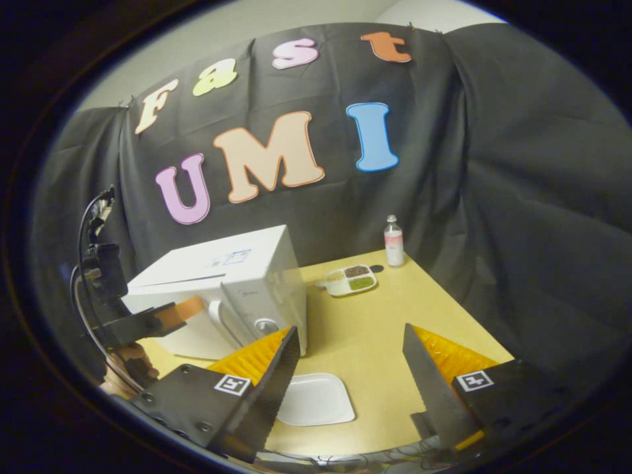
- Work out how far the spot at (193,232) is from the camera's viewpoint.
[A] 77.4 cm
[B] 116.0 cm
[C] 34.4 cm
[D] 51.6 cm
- [A] 77.4 cm
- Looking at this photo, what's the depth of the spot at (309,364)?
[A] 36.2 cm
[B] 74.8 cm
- [A] 36.2 cm
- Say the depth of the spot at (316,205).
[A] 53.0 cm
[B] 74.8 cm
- [B] 74.8 cm
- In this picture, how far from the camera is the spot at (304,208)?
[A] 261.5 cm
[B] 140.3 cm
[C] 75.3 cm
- [C] 75.3 cm
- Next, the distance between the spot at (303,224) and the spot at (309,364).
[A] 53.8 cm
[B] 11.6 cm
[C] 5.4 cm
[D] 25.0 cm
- [A] 53.8 cm
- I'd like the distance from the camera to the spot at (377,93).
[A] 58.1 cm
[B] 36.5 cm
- [A] 58.1 cm
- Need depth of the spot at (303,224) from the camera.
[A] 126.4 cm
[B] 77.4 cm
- [B] 77.4 cm
